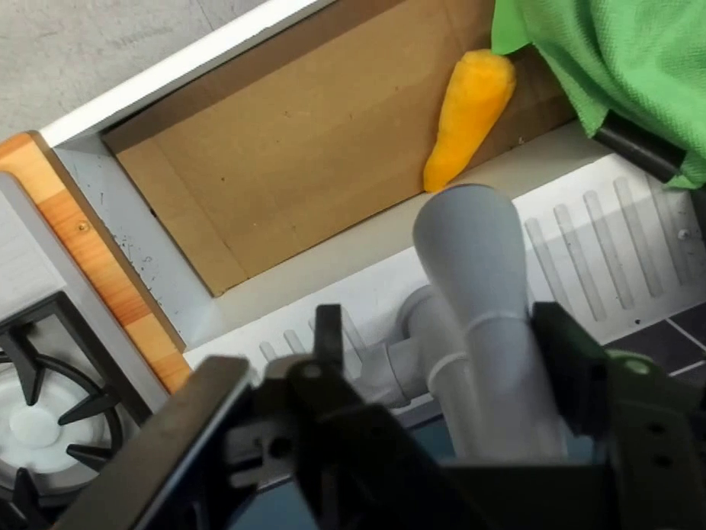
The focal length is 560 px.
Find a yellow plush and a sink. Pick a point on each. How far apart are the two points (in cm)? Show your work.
Yellow plush: pixel (470, 114), depth: about 38.0 cm
Sink: pixel (287, 152), depth: about 41.0 cm
Offset in the image plane: about 12.9 cm
Depth offset = 41.0 - 38.0 = 3.0 cm
Straight-line distance = sqrt(offset in the image plane^2 + depth offset^2) = sqrt(12.9^2 + 3.0^2) = 13.2 cm
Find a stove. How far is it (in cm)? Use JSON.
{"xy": [27, 427], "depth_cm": 35.1}
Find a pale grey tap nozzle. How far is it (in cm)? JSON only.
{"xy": [473, 251], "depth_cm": 17.7}
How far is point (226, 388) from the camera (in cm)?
11.2
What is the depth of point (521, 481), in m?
0.09
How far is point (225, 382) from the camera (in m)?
0.11
